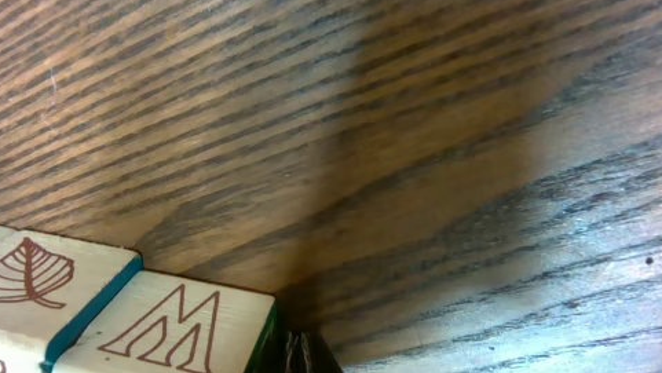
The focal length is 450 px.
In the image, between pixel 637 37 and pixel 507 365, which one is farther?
pixel 507 365

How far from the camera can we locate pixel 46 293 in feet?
0.252

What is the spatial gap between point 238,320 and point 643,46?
76mm

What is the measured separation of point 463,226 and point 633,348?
0.039 meters

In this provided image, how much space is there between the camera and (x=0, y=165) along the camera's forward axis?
0.089 meters

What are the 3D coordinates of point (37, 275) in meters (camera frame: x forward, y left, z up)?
(0.081, 0.057, -0.017)

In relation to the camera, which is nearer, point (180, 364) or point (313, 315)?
point (180, 364)

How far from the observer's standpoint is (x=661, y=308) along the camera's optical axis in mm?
79

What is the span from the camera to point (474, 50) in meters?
0.067

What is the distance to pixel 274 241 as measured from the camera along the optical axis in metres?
0.086

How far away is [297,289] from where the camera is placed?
89mm

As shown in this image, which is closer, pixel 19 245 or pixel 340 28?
pixel 340 28

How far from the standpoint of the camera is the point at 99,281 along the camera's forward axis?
82 millimetres

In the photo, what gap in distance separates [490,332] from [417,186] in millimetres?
33

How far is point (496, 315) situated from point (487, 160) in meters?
0.031

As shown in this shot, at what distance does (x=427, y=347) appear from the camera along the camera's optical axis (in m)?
0.090

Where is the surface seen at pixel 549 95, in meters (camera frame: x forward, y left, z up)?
(0.068, -0.032, 0.013)

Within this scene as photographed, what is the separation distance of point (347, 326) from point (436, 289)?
0.79 inches

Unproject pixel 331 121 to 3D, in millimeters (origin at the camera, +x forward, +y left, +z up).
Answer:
(75, 0, 11)

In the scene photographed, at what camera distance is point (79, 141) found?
8.3cm
